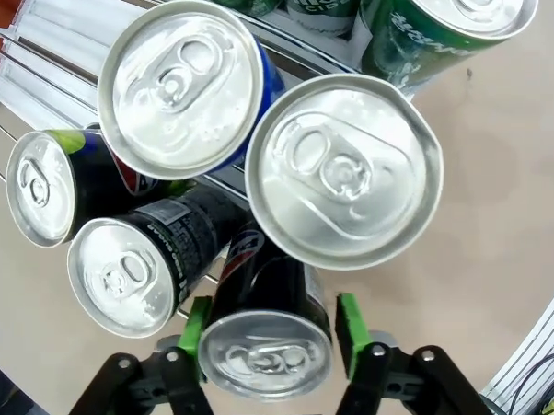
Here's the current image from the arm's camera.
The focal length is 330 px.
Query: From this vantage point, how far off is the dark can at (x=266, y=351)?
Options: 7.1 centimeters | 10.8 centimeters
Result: 10.8 centimeters
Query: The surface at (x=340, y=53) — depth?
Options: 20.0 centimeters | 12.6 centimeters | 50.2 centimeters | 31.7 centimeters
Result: 20.0 centimeters
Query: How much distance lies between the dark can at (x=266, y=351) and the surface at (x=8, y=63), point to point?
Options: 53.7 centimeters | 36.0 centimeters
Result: 36.0 centimeters
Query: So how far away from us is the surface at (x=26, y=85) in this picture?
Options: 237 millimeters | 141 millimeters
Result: 237 millimeters
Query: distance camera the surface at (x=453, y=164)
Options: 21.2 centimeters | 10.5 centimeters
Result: 21.2 centimeters
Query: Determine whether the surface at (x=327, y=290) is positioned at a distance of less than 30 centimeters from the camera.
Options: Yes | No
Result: Yes
